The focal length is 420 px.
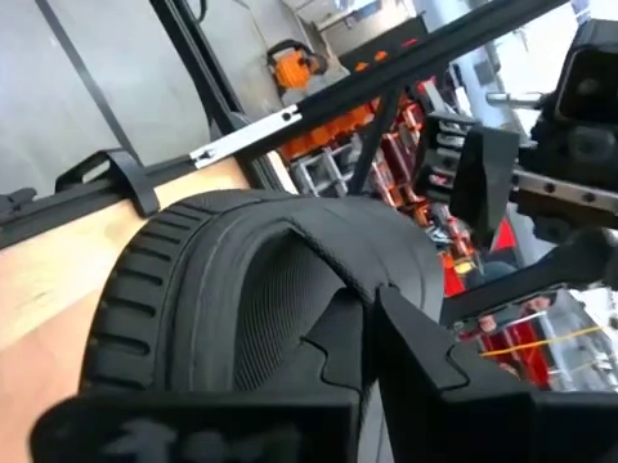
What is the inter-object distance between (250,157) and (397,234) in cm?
41.4

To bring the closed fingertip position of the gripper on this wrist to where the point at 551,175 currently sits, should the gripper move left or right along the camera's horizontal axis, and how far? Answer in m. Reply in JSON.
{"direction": "right", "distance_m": 0.125}

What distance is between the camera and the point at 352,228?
0.120 m

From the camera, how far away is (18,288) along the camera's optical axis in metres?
0.224

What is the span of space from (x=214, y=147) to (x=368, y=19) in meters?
3.735

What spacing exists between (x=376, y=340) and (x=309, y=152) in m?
1.998

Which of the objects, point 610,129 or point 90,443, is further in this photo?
point 610,129

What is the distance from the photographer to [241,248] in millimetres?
106

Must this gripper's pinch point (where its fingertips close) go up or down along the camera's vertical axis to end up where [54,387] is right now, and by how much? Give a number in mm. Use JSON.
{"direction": "down", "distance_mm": 63}

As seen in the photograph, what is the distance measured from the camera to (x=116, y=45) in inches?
67.60

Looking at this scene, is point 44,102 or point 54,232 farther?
point 44,102

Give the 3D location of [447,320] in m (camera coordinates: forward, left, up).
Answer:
(0.672, -0.227, -0.147)

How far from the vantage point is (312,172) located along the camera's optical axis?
6.668 feet

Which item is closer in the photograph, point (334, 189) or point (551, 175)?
point (551, 175)

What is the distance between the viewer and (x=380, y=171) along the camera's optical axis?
2.022m

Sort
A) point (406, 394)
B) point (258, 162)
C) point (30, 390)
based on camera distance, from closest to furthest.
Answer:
point (406, 394), point (30, 390), point (258, 162)

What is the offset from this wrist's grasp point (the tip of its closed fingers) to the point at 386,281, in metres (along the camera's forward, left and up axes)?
(0.003, -0.006, 0.005)

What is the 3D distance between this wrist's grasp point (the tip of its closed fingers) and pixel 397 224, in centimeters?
4.0

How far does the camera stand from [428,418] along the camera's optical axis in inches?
2.37

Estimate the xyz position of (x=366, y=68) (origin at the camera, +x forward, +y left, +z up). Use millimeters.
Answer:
(470, -65, 185)

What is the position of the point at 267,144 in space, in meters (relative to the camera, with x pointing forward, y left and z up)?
(0.513, 0.051, 0.107)

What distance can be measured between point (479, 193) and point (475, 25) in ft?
0.965

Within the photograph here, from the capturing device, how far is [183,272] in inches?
3.91

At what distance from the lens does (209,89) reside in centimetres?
50.6

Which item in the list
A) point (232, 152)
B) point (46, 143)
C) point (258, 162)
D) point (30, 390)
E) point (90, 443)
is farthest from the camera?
point (46, 143)

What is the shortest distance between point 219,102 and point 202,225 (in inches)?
17.11

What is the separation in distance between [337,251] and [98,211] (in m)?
0.246
